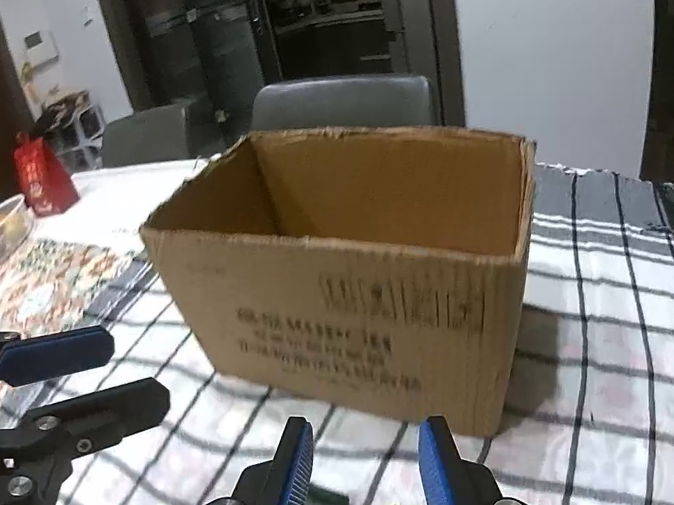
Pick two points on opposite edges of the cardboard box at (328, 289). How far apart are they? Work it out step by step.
Physical size ≈ 19.9 cm
Edge pixels: (315, 398), (348, 130)
Size in the image = sqrt((348 - 315)^2 + (398 - 130)^2) = 270 px
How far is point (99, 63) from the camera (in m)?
1.54
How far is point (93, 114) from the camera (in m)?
1.74
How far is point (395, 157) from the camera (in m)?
0.30
